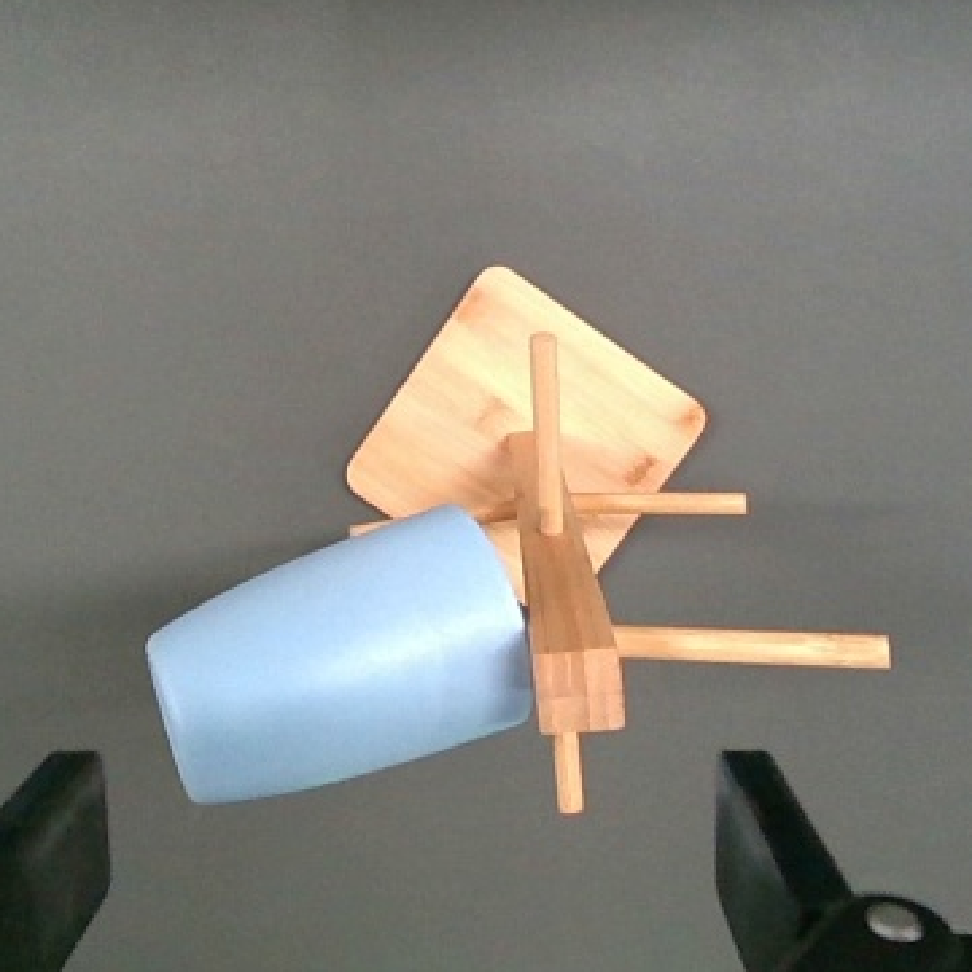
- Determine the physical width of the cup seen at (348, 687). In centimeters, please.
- A grasp on the cup seen at (348, 687) requires a jaw opening of about 7.1 centimeters.
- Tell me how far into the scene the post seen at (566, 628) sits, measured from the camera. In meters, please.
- The camera is separated from the post seen at (566, 628) by 0.318 meters.
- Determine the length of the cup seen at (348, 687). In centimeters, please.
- Measured end to end, the cup seen at (348, 687) is approximately 10.9 centimeters.
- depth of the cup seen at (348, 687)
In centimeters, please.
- The camera sees the cup seen at (348, 687) at a depth of 30.7 centimeters.
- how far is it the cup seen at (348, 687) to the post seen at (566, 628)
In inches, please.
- Taking depth into account, the cup seen at (348, 687) and the post seen at (566, 628) are 2.7 inches apart.
